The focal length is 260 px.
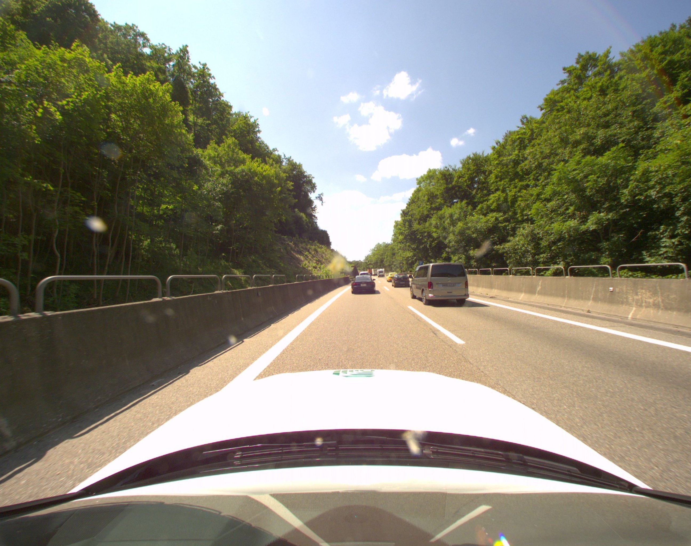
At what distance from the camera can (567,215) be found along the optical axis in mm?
16224

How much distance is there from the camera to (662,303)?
6.77 metres

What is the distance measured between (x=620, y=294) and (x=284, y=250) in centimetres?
4700

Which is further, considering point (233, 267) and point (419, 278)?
point (233, 267)

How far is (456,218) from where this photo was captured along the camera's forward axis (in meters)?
31.0

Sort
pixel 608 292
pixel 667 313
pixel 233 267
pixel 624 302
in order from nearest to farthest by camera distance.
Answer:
pixel 667 313 → pixel 624 302 → pixel 608 292 → pixel 233 267

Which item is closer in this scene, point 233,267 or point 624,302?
point 624,302

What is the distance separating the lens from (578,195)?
15.5 meters

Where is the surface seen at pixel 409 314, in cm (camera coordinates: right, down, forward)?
(215, 155, 934)

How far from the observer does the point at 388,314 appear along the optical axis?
9.62 metres

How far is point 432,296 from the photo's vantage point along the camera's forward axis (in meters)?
10.9

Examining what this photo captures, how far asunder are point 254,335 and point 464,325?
5.63 meters

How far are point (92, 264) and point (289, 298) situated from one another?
2487 cm

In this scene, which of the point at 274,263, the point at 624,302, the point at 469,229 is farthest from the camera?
the point at 274,263

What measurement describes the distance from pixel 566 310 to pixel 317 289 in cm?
1422

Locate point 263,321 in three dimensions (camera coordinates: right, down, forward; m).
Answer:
(-2.73, 1.54, 8.14)

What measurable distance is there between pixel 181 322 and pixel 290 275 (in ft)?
127

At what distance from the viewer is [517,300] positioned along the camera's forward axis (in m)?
12.8

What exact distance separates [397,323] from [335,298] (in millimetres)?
9230

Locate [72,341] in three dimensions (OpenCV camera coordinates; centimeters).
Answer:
(-317, 79, 295)

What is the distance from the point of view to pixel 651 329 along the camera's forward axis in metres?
6.20

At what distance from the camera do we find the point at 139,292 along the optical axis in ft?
73.2

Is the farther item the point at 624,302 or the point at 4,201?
the point at 4,201
